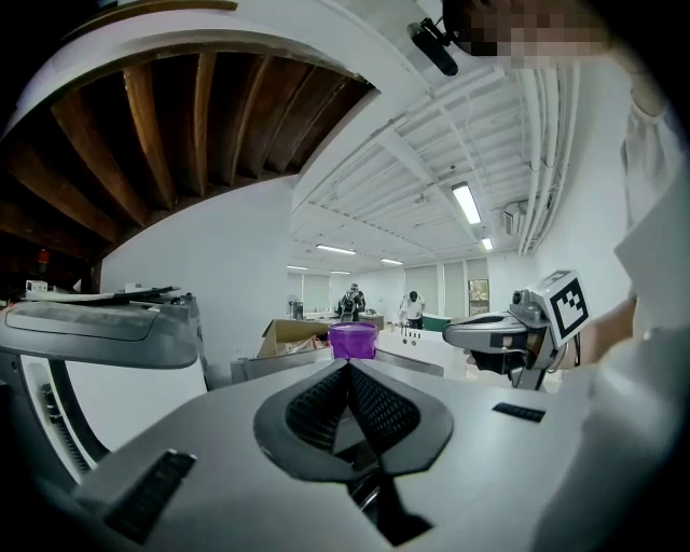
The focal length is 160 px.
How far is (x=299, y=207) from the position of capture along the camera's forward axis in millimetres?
2212

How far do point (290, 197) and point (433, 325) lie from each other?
503.2 cm

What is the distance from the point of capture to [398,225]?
3398mm

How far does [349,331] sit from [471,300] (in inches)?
223.30

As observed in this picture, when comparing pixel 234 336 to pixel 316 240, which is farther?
pixel 316 240

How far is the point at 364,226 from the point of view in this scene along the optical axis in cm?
334.9

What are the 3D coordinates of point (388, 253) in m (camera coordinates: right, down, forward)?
(1.451, -0.766, 5.132)

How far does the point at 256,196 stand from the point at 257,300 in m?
1.034

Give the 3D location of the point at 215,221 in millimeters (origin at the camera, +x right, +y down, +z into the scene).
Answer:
(-1136, -496, 1180)

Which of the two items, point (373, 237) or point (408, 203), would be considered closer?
point (408, 203)

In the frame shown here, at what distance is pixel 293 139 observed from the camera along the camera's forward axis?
1.112m

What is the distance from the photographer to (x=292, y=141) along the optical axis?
113.3 centimetres

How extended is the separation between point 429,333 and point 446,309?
2.407 metres

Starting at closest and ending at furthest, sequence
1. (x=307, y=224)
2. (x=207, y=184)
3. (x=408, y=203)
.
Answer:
(x=207, y=184) → (x=408, y=203) → (x=307, y=224)

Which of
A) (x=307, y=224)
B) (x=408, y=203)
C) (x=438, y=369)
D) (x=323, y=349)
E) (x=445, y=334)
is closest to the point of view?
(x=445, y=334)

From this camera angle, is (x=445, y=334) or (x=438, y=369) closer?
(x=445, y=334)

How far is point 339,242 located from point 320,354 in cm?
383.2

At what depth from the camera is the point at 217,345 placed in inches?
46.25

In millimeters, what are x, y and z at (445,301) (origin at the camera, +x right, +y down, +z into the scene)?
(3440, 806, 4949)

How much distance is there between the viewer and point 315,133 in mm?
1207

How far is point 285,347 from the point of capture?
1.100 metres

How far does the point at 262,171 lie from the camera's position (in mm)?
1407

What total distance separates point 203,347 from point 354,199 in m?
2.640
